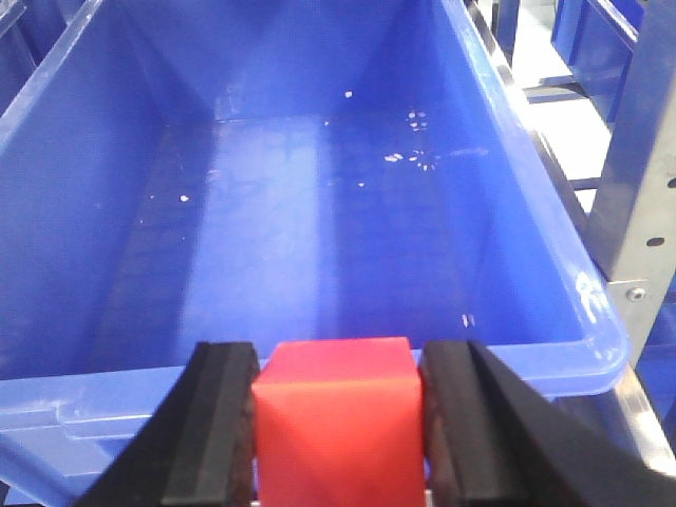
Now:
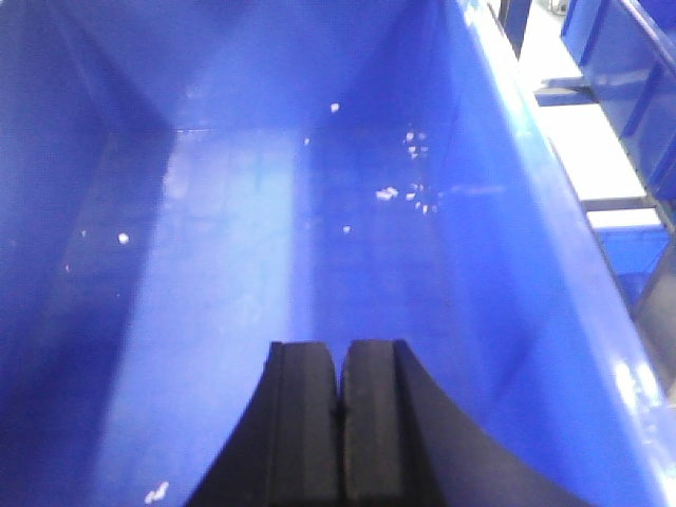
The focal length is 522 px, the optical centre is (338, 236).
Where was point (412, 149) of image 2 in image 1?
[414, 125]
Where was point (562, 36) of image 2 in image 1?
[552, 41]
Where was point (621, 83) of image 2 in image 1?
[604, 78]
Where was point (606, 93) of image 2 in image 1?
[593, 87]
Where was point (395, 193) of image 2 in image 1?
[400, 158]
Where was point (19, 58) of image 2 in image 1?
[106, 57]
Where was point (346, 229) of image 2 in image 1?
[361, 185]
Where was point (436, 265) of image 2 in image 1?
[435, 206]
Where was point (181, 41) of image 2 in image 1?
[224, 45]
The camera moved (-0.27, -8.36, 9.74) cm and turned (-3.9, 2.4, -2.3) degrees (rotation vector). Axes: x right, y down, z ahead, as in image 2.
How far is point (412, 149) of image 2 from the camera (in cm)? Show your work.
Same point in image 1: (414, 125)
Lens distortion: small
Corrected for the turn = (414, 125) rotated by (3.9, -2.4, 2.3) degrees = (398, 91)
Shift in y = 91 − 149 = -58 px
Pixels from centre = 91 − 236 = -145 px
Depth = (focal length × move down − pixels from centre × move ahead) ÷ shift = (522 × (-8.36) − (-145) × 9.74) ÷ (-58) = (-4363.92 − (-1412.3)) ÷ (-58) = -2951.62 ÷ (-58) = 50.9 cm
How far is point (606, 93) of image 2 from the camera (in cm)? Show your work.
Same point in image 1: (593, 87)
Lens distortion: small
Corrected for the turn = (593, 87) rotated by (3.9, -2.4, 2.3) degrees = (578, 61)
Shift in y = 61 − 93 = -32 px
Pixels from centre = 61 − 236 = -175 px
Depth = (focal length × move down − pixels from centre × move ahead) ÷ shift = (522 × (-8.36) − (-175) × 9.74) ÷ (-32) = (-4363.92 − (-1704.5)) ÷ (-32) = -2659.42 ÷ (-32) = 83.1 cm
